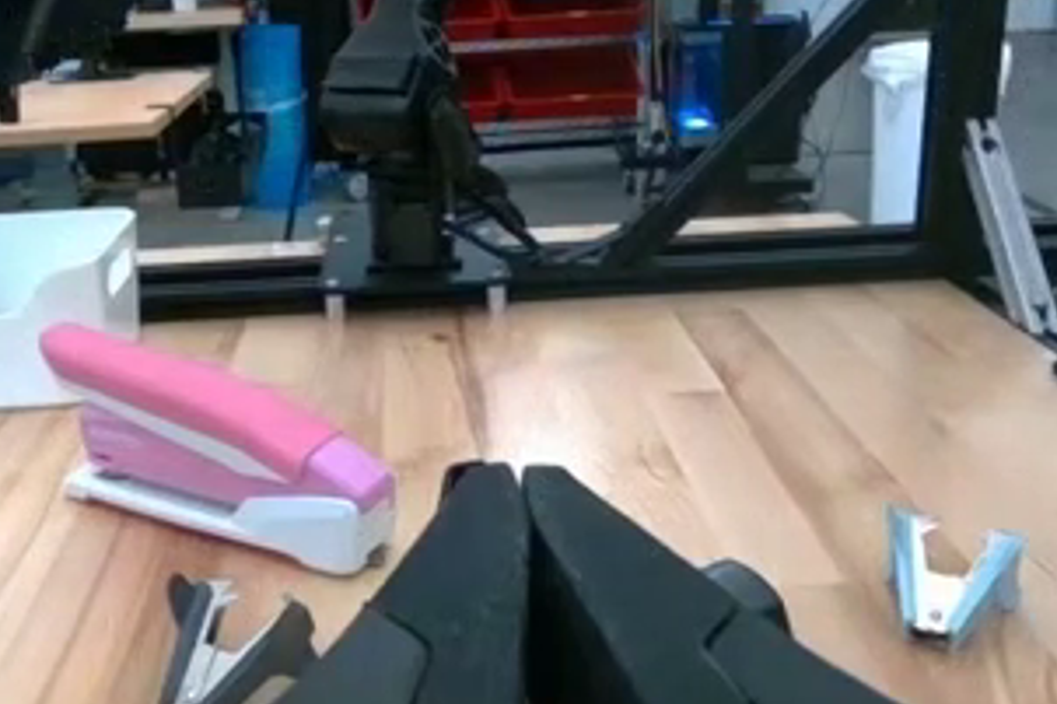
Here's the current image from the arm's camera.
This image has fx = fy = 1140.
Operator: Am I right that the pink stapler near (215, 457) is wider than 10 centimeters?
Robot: no
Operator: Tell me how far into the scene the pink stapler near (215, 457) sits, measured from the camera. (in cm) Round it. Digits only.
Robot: 47
